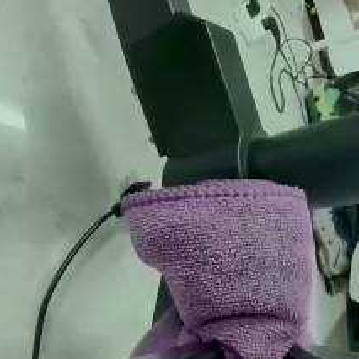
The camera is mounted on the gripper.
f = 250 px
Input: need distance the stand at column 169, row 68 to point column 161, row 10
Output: Approx. 3.9cm.
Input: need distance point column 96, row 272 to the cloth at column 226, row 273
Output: Approx. 15.3cm.
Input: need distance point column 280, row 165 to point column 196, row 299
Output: Approx. 8.1cm.
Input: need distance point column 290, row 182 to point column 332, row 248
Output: Approx. 70.3cm.
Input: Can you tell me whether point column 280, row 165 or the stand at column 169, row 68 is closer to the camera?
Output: Point column 280, row 165.
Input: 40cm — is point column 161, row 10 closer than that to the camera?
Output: Yes.
